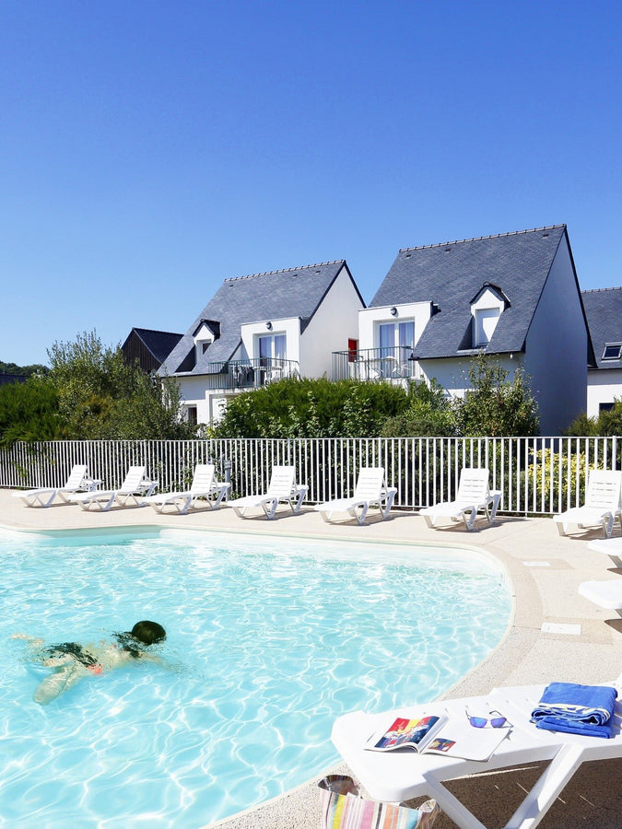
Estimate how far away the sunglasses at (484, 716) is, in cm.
285.7
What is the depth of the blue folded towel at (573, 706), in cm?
285.0
